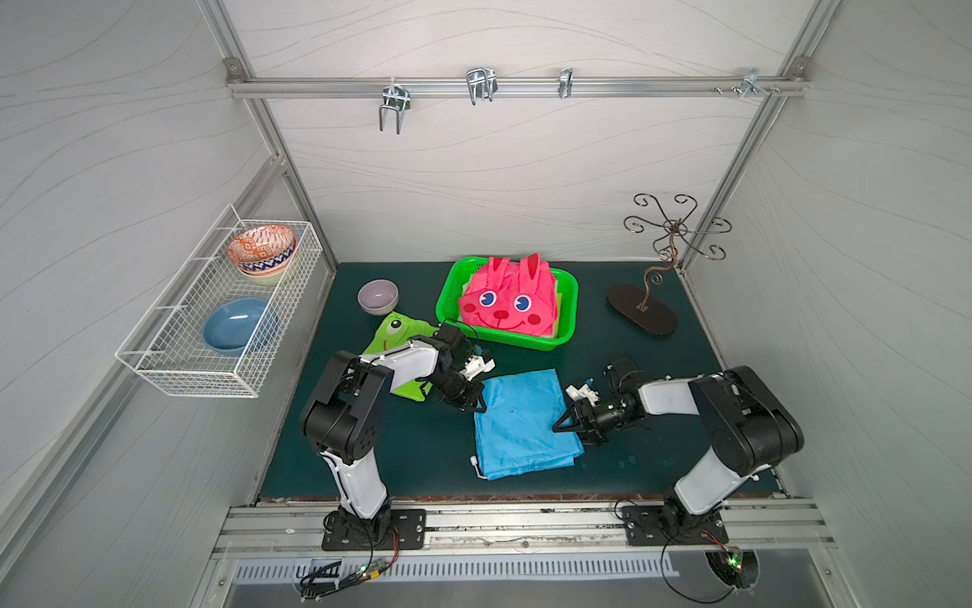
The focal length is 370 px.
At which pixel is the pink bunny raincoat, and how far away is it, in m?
(520, 297), 1.036 m
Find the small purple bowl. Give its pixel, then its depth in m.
(377, 297), 1.106 m
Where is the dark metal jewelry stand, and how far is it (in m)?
(631, 307), 1.106 m
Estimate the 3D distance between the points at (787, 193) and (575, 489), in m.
0.829
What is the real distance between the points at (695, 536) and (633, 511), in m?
0.116
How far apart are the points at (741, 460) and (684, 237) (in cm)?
53.2
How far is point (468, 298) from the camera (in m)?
1.066
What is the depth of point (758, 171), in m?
0.939
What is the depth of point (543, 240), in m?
1.213
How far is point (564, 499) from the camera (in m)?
0.795
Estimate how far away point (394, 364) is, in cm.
57.6
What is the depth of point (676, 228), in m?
0.871
